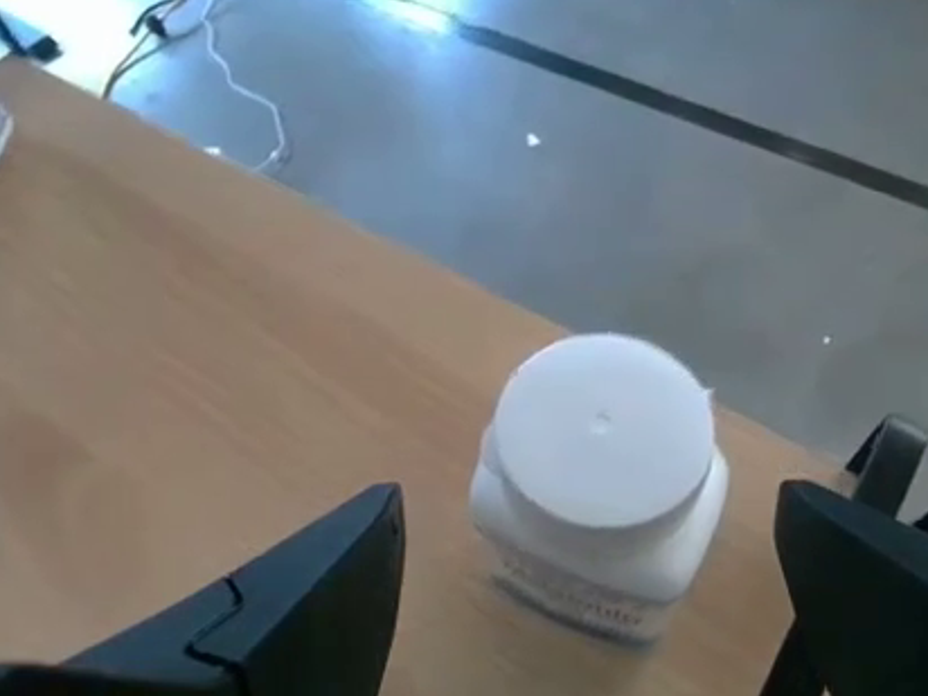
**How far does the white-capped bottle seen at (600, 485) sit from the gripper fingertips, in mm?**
About 13 millimetres from the white-capped bottle seen at (600, 485).

